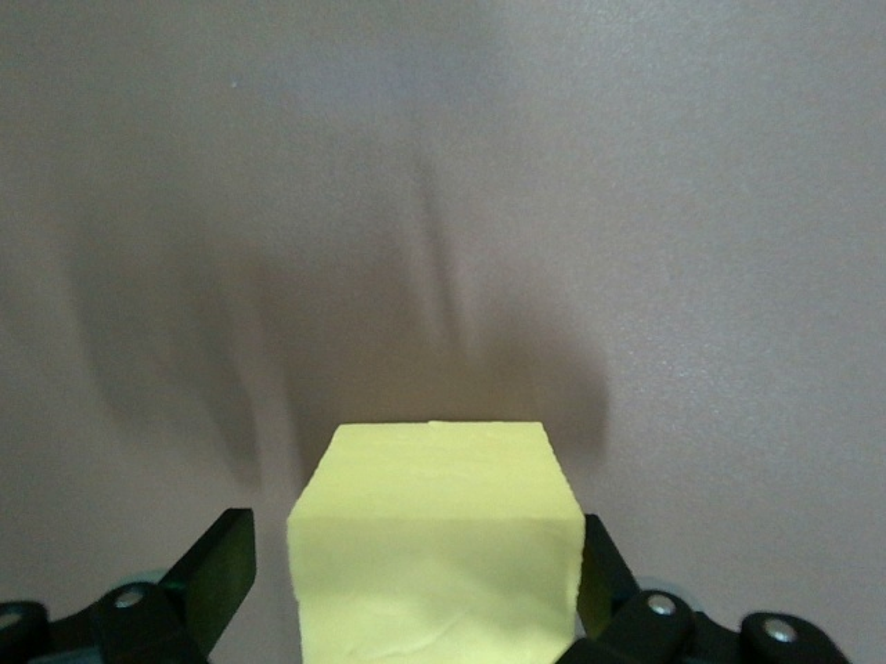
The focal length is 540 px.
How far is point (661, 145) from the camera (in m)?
0.15
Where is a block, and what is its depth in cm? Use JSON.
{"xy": [438, 531], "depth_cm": 11.5}
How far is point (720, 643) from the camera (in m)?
0.10
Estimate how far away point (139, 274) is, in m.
0.17
